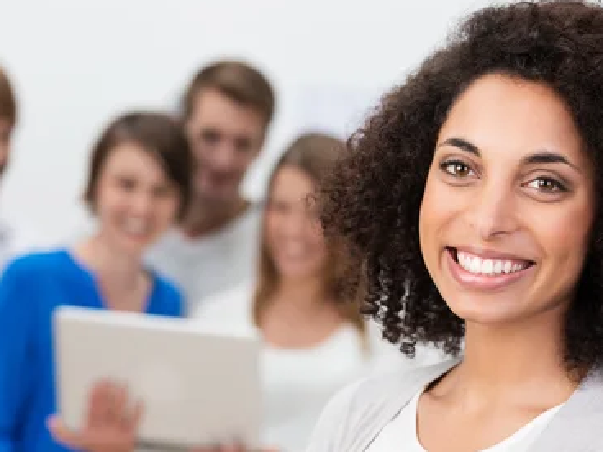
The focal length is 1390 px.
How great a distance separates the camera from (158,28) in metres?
3.71

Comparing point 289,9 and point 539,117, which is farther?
point 289,9

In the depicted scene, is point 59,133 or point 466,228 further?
point 59,133

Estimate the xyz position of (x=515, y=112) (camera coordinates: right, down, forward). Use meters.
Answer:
(0.20, -0.11, 1.29)

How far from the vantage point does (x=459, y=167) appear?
133 cm

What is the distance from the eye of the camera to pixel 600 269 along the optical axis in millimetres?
1338

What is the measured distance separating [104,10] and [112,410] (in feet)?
5.01

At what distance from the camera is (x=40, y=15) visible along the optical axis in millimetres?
3725

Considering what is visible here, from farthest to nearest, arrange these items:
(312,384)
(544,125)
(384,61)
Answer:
(384,61) > (312,384) > (544,125)

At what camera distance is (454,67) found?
1.39 metres

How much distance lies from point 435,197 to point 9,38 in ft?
8.55

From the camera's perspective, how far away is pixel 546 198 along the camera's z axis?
4.18 feet

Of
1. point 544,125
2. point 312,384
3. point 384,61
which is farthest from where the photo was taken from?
point 384,61

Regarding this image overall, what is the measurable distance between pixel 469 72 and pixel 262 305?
1.36 meters

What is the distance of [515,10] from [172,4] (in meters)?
2.44

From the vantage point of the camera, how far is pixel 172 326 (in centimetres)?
241

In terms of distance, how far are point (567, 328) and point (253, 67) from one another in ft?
5.72

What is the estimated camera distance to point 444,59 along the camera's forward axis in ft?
4.65

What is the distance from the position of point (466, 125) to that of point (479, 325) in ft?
0.67

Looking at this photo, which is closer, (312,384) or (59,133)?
(312,384)

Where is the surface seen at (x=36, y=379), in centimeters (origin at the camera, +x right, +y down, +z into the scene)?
(-49, 29, 258)

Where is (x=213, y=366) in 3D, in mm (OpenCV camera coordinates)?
(-154, 246, 2438)

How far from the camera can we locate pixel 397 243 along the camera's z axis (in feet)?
4.94
